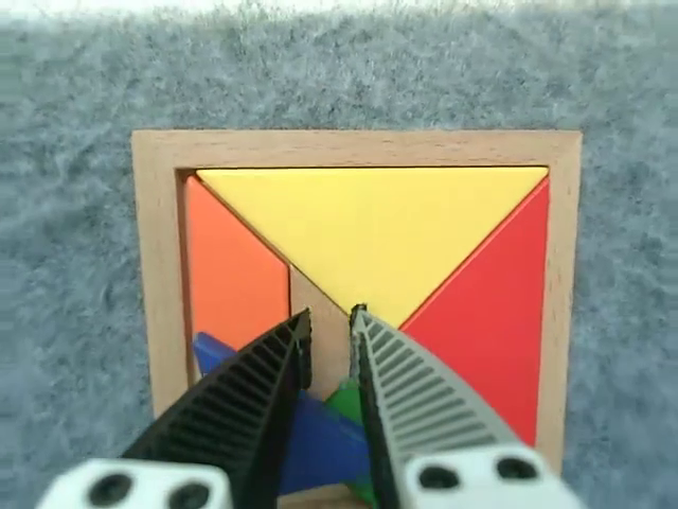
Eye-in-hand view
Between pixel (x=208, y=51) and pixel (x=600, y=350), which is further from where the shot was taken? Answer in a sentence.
Of pixel (x=600, y=350) and pixel (x=208, y=51), the one with the larger depth is pixel (x=600, y=350).
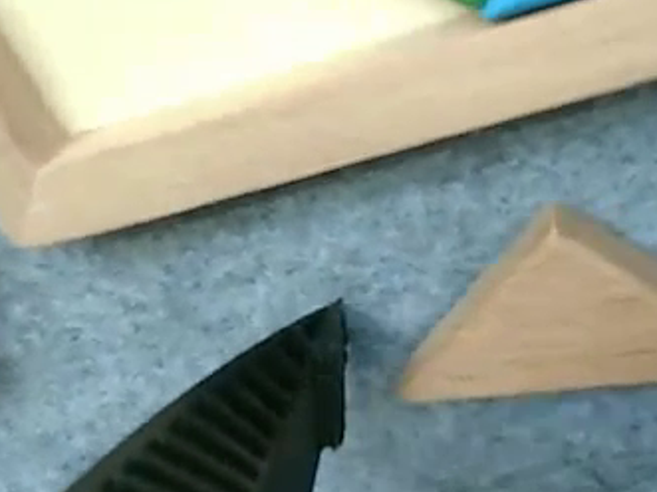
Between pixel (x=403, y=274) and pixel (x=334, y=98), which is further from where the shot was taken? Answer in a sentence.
Of pixel (x=334, y=98) and pixel (x=403, y=274), the one with the larger depth is pixel (x=403, y=274).
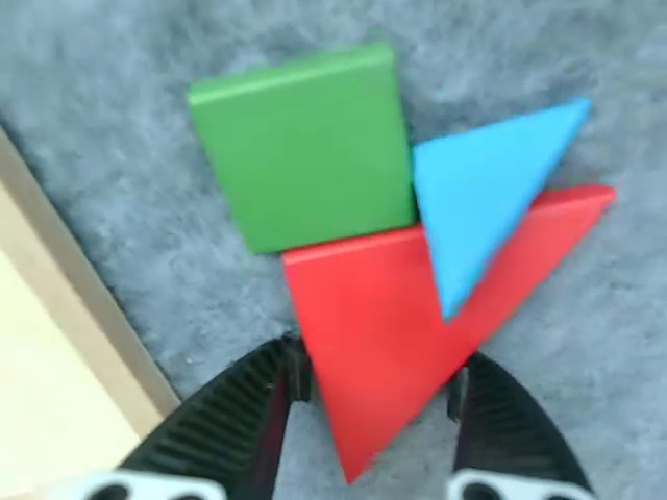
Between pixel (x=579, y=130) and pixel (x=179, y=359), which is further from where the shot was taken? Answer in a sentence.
Of pixel (x=179, y=359) and pixel (x=579, y=130), the one with the larger depth is pixel (x=179, y=359).
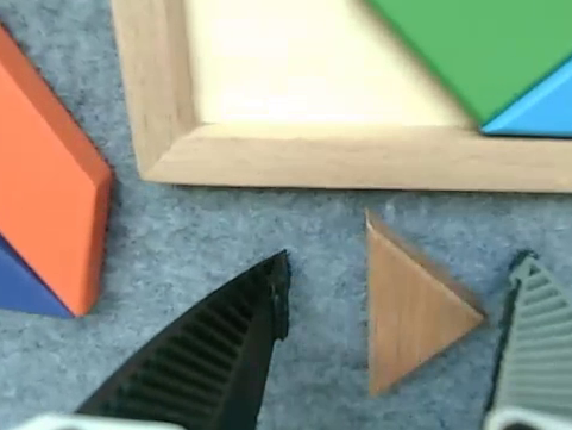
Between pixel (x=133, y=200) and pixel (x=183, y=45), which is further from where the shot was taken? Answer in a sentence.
Of pixel (x=183, y=45) and pixel (x=133, y=200), the one with the larger depth is pixel (x=133, y=200).
